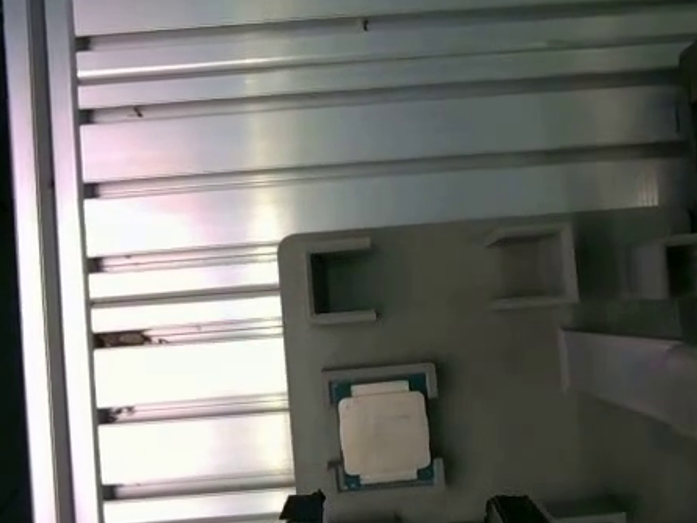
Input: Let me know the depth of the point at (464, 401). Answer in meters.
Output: I'd say 0.313 metres.
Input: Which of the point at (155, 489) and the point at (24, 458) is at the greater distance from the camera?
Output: The point at (24, 458) lies farther out.
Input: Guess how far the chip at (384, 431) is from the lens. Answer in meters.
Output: The depth is 0.298 metres.
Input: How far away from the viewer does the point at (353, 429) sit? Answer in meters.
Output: The camera is 0.299 metres from the point at (353, 429).
